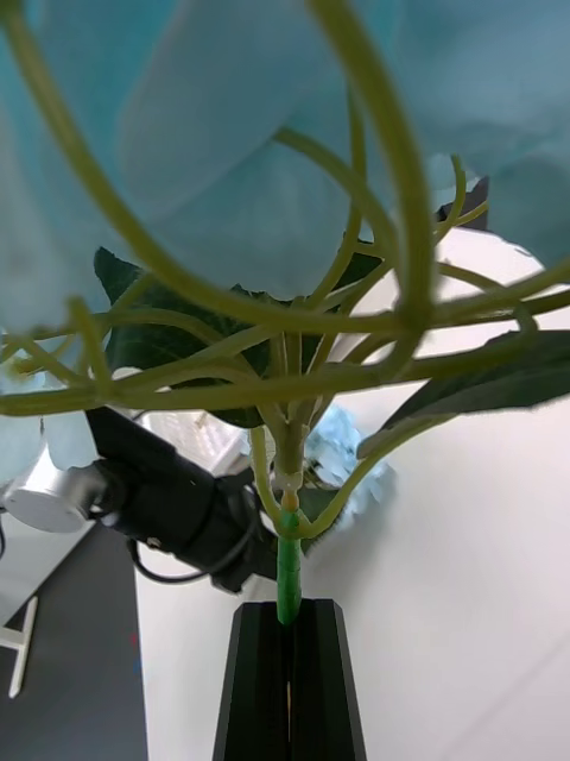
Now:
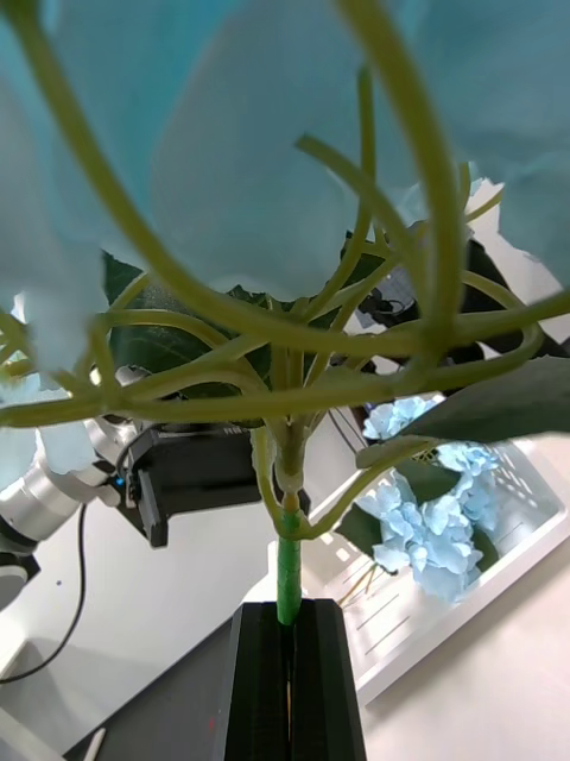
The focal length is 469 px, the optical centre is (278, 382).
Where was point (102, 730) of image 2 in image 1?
[35, 599]
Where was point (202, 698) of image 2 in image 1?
[120, 547]
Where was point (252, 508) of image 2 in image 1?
hidden
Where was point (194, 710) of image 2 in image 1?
[115, 557]
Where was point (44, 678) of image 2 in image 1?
out of view
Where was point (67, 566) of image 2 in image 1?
out of view
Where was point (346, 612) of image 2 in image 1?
[208, 423]
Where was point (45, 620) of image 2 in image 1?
out of view
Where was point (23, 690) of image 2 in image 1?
out of view
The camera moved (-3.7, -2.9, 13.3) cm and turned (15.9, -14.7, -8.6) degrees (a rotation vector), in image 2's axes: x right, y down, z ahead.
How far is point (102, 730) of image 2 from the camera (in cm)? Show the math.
In image 1: (35, 599)
Lens distortion: too large to triangulate
Estimated depth ≈ 259.4 cm
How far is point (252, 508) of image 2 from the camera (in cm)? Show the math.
In image 1: hidden, so can't triangulate
Estimated depth ≈ 245.0 cm
